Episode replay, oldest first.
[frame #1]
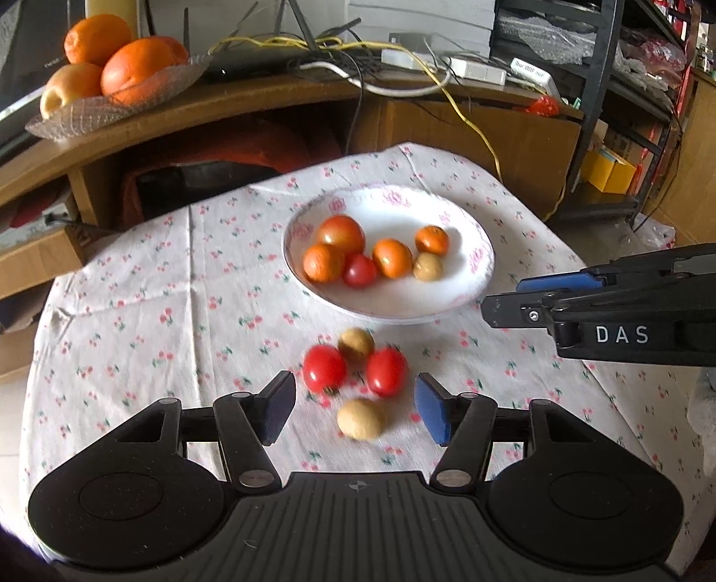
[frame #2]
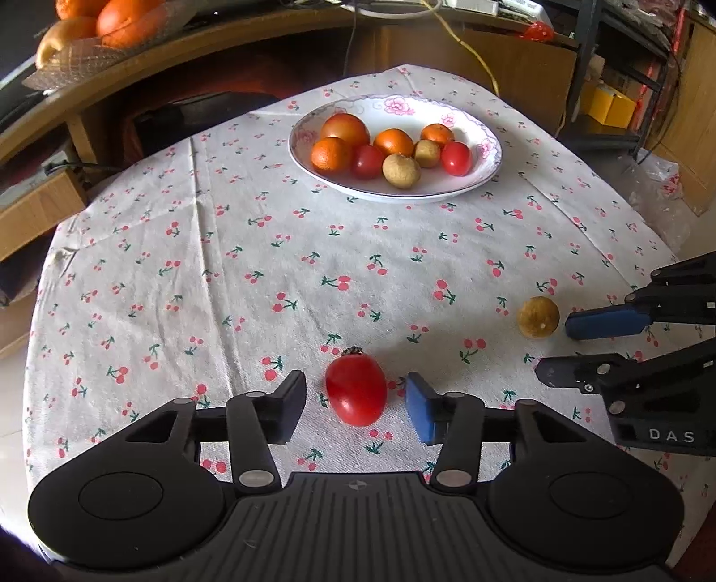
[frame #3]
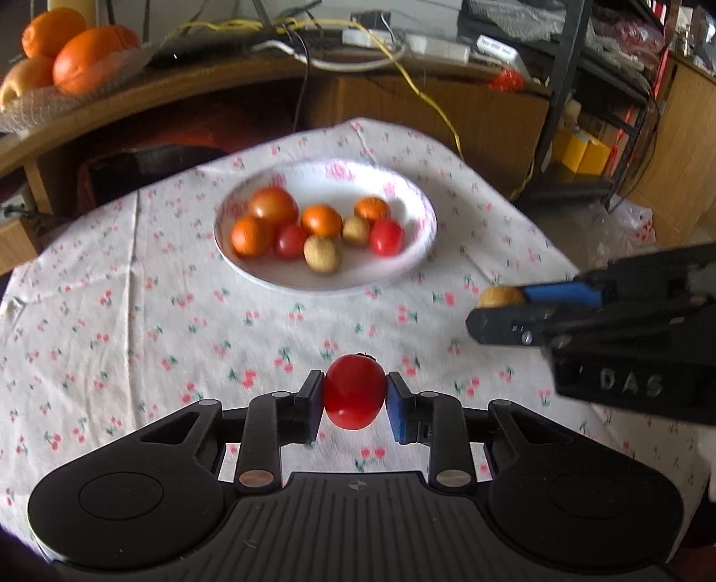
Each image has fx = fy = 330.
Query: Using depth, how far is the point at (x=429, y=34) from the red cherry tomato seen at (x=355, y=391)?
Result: around 659 millimetres
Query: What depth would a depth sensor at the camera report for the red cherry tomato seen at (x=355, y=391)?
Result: around 135 millimetres
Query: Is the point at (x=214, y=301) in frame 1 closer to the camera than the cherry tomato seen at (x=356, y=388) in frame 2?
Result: no
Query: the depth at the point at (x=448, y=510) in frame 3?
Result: around 50 millimetres
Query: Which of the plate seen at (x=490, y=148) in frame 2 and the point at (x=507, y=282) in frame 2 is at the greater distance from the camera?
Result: the plate seen at (x=490, y=148) in frame 2
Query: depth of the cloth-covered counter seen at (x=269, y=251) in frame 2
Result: around 226 millimetres
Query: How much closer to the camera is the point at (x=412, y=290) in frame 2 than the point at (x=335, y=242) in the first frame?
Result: 59 millimetres
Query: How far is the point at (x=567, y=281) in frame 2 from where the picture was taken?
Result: around 206 millimetres
